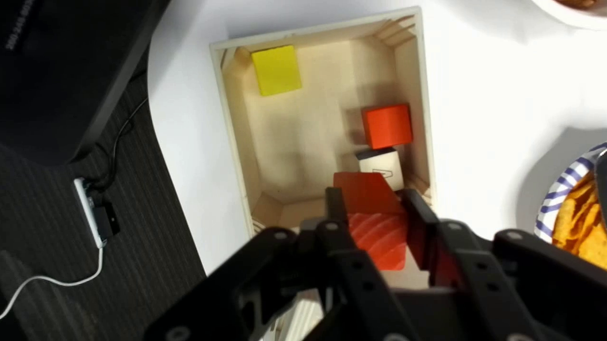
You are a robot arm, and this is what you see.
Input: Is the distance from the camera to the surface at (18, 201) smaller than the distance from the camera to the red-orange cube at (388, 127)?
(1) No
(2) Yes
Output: 1
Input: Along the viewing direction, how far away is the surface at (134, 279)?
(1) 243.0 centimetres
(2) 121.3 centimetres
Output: 2
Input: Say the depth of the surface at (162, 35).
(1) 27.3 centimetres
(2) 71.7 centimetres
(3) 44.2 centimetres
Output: 1
